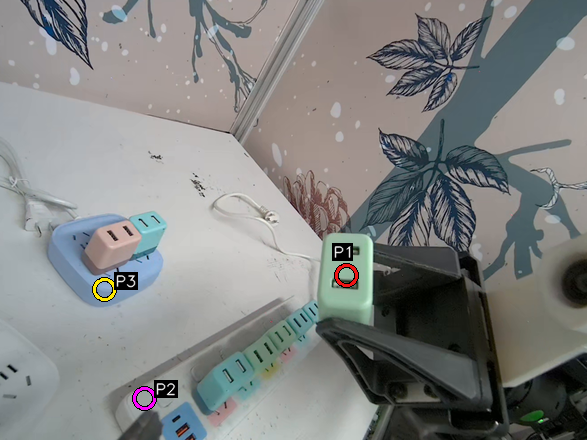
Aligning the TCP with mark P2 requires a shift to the left.
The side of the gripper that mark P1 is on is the right.
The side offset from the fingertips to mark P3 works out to 17.0 centimetres to the left.
